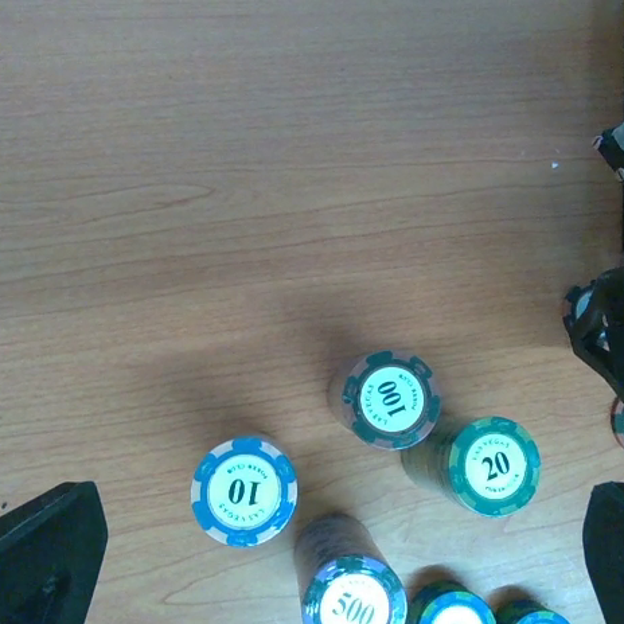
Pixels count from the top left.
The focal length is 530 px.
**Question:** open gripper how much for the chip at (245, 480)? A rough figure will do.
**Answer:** 4 cm

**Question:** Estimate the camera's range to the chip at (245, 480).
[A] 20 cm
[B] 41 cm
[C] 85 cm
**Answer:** A

